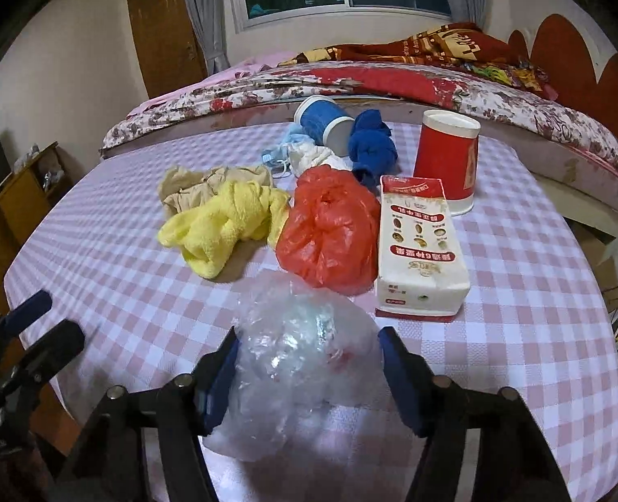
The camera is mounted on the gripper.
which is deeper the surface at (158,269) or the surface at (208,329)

The surface at (158,269)

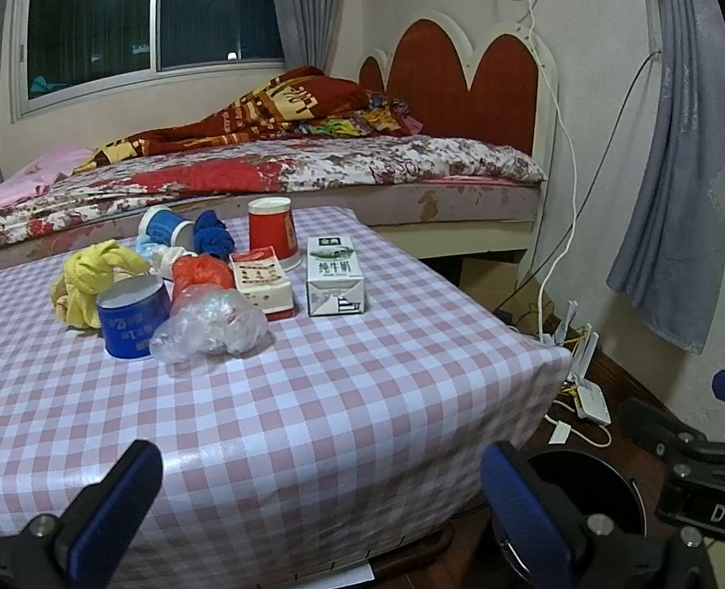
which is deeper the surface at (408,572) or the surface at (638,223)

The surface at (638,223)

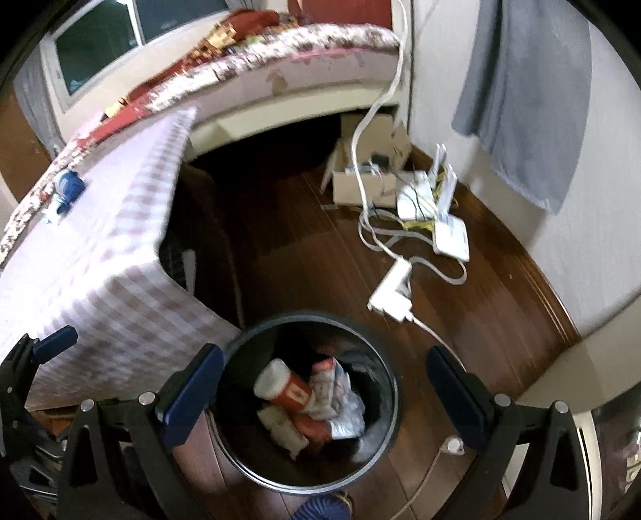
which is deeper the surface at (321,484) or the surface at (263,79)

The surface at (263,79)

